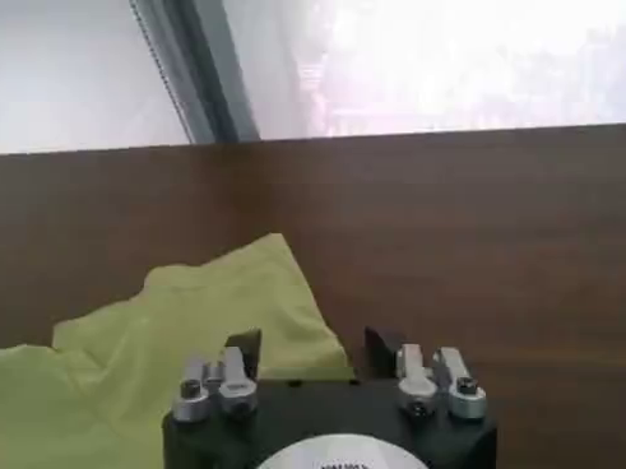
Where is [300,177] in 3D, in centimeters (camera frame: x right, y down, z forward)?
(-1.1, -4.6, 34.1)

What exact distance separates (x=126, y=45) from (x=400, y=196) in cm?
42.5

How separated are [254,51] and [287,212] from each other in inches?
11.96

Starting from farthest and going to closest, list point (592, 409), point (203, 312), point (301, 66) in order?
point (301, 66)
point (203, 312)
point (592, 409)

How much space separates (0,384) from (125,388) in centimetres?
8.9

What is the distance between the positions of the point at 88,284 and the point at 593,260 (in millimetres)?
328

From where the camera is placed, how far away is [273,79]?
1.792ft

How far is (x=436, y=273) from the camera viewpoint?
254mm

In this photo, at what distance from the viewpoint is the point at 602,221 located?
260 mm

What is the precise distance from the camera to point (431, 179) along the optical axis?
0.31 metres

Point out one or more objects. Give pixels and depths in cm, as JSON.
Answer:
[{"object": "peaked cloth", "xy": [255, 300], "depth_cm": 26.2}]

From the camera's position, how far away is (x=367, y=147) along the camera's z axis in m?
0.35

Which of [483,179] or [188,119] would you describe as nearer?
[483,179]

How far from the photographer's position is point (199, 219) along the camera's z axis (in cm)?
32.5

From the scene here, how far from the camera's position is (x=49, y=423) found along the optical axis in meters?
0.22

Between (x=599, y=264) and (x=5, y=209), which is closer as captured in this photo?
(x=599, y=264)

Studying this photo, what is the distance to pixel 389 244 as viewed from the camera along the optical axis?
0.906 ft

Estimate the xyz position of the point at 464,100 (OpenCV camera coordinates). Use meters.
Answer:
(0.191, -0.170, 0.535)
